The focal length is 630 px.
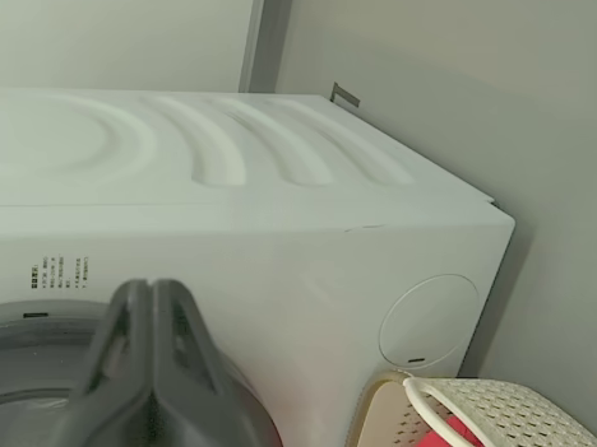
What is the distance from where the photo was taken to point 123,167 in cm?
56.1

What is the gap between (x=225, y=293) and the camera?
48.7 centimetres

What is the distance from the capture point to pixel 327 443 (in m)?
0.599

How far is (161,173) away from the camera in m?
0.558

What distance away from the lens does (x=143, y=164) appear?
571 mm

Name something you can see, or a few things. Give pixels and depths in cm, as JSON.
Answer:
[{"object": "machine", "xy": [28, 156], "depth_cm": 55.6}]

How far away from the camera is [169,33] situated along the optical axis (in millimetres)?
1037
